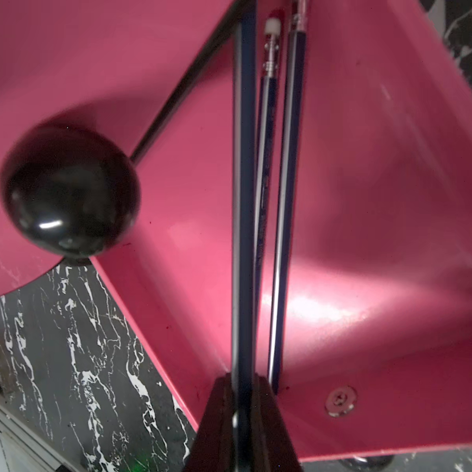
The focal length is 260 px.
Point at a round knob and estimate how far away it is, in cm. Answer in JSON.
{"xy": [69, 182], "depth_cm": 5.7}
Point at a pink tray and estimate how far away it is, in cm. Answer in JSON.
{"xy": [445, 310], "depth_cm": 11.1}
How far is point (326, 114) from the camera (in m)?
0.111
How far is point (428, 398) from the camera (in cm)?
9.7
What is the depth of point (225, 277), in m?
0.154
